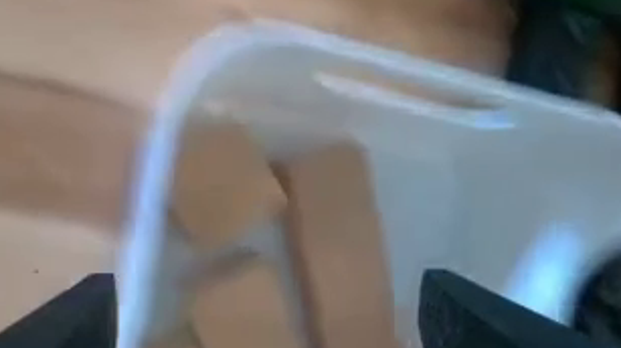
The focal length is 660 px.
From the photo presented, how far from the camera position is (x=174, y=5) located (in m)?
0.22

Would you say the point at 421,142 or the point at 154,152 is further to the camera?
the point at 421,142

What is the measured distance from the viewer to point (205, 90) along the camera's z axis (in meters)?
0.22

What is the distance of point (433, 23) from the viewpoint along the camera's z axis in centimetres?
26.2

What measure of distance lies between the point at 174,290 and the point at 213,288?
1.4 centimetres

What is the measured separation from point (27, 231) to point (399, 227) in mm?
137

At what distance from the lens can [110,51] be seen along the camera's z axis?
0.21 meters

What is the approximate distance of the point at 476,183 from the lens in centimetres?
25.9

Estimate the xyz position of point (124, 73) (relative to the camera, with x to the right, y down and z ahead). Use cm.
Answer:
(-6.3, -3.4, 21.7)

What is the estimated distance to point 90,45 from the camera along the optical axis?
0.21m

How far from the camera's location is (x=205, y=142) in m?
0.22

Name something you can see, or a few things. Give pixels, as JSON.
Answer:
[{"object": "white tray", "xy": [605, 164]}]

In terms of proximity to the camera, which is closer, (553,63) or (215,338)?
(215,338)

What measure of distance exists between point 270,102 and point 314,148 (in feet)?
0.08

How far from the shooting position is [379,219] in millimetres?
242

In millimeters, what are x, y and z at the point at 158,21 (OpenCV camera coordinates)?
(-52, -52, 221)

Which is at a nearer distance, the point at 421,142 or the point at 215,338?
the point at 215,338

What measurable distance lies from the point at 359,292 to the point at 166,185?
0.08 metres
